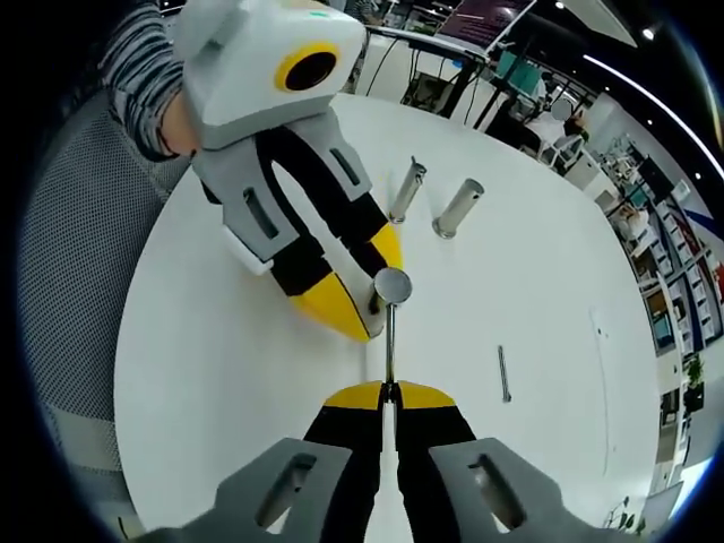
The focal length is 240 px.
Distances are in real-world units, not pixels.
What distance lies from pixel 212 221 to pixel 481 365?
0.265 metres

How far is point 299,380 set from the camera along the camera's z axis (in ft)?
0.454

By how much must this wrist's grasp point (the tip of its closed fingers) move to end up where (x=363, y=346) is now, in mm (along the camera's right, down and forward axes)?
(-13, -13, 36)

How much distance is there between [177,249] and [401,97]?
6.392 ft

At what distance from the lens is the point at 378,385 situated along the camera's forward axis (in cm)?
10.3

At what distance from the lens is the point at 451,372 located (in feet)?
0.548

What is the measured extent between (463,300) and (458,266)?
0.035 meters

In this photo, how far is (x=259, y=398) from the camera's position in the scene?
12.5 cm

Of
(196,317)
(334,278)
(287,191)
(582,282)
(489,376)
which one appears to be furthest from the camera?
(582,282)

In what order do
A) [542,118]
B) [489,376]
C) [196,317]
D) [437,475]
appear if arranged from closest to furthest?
[437,475]
[196,317]
[489,376]
[542,118]

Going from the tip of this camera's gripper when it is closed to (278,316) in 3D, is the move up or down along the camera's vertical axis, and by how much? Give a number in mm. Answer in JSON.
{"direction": "up", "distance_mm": 34}

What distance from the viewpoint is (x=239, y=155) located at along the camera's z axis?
0.086 metres

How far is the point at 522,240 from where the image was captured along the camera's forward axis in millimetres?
275

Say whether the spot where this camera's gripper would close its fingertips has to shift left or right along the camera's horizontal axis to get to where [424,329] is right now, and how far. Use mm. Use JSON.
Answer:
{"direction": "right", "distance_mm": 33}

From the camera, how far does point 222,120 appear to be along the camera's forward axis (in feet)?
0.203

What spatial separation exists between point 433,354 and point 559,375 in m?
0.169

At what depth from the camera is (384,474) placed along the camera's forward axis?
11.9 cm

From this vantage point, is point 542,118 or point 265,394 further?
point 542,118

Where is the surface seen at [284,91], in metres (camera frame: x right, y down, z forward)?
(-0.036, -0.073, 0.068)

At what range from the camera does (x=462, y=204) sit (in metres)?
0.197

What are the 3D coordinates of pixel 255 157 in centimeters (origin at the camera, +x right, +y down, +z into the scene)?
(-5.7, -5.5, 9.1)

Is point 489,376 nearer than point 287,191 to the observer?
Yes

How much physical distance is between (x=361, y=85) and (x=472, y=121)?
0.934 m

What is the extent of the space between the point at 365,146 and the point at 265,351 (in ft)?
0.872

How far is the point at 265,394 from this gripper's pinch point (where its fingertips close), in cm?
7.6

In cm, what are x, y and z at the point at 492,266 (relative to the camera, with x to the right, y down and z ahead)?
(12.3, -1.1, 23.3)

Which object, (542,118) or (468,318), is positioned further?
(542,118)
